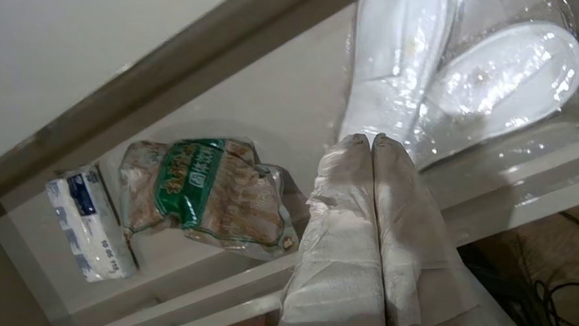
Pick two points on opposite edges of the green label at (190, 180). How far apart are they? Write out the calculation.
True size: about 6.9 cm
Opposite edges: (160, 170), (211, 187)
Apparent size = sqrt((211 - 160)^2 + (187 - 170)^2) = 54 px
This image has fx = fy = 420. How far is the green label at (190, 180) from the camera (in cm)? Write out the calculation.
Distance = focal length * true size / apparent size = 420 * 6.9 / 54 = 53.7 cm
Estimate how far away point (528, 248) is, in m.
0.953
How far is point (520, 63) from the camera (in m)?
0.480
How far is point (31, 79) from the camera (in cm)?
43.7
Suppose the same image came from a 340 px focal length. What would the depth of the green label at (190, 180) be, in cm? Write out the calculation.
Distance = focal length * true size / apparent size = 340 * 6.9 / 54 = 43.4 cm
